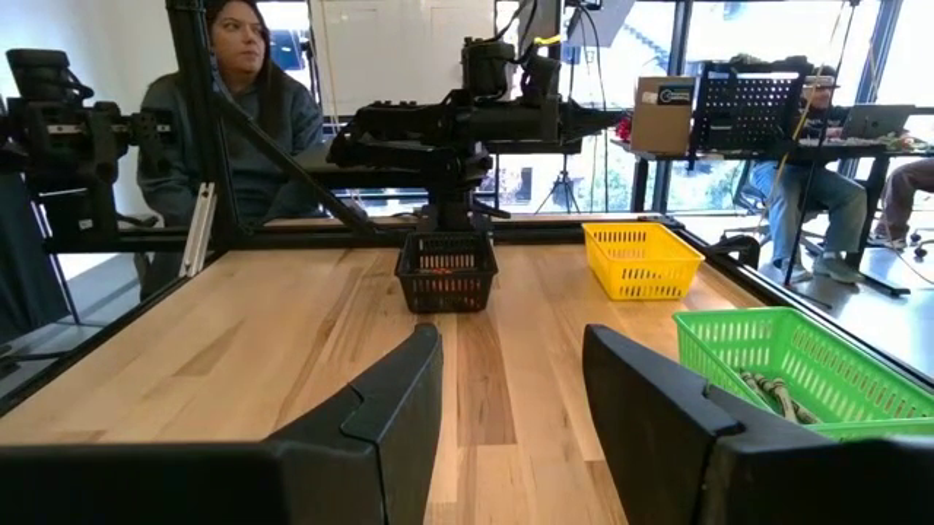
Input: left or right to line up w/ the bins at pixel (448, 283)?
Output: left
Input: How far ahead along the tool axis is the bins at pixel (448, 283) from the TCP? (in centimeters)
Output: 37.9 centimetres
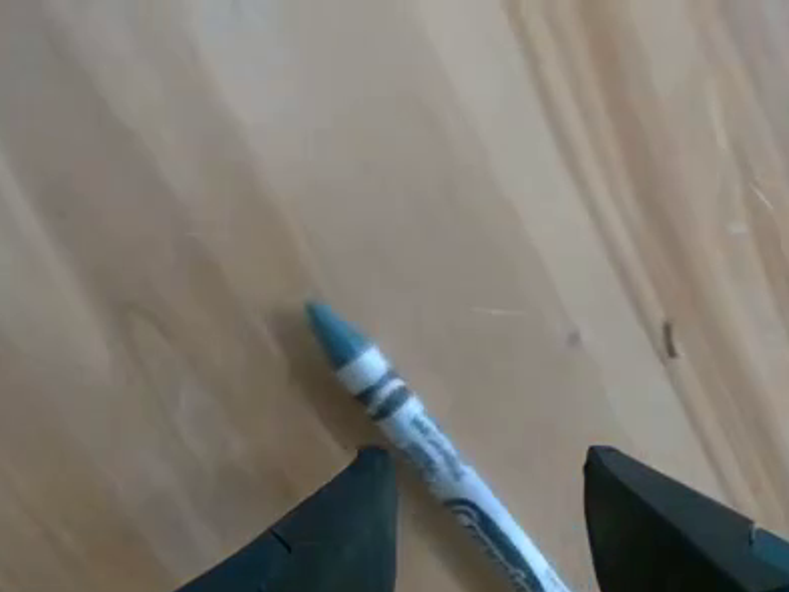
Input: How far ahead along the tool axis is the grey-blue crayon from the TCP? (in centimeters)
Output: 1.0 centimetres
